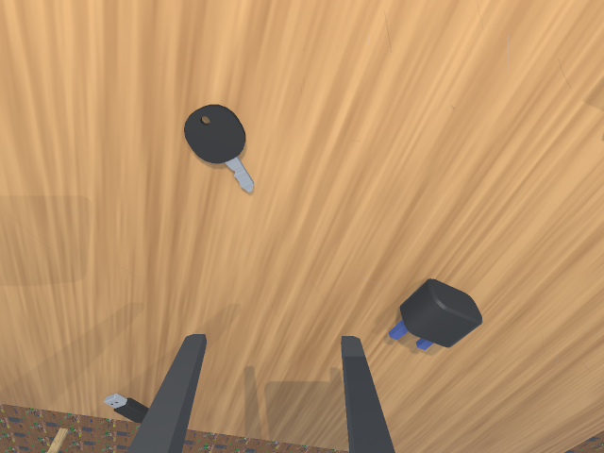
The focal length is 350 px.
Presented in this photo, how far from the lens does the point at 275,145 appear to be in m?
0.161

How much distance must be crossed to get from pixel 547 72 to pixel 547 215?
7.6 cm

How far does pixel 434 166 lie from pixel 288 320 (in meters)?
0.133

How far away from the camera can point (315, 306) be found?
8.86 inches

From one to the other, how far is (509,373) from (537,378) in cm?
2.6

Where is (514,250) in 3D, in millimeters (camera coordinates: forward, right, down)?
(198, 119, 13)

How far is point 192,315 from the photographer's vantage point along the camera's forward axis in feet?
0.756

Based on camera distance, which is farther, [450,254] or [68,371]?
[68,371]

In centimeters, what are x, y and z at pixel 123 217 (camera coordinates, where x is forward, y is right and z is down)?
(18.4, -9.3, -0.5)

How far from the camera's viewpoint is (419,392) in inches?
11.30

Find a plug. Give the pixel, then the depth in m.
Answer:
[437, 315], 0.194 m

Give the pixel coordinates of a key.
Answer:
[219,140]

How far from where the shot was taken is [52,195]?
0.176 metres

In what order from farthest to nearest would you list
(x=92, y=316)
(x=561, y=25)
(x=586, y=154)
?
1. (x=92, y=316)
2. (x=586, y=154)
3. (x=561, y=25)

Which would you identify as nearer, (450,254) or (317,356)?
(450,254)

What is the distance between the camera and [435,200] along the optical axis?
178 millimetres

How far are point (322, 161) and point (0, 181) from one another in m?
0.155

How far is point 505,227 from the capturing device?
0.188 metres

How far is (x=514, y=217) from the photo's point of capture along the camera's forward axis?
18.4cm
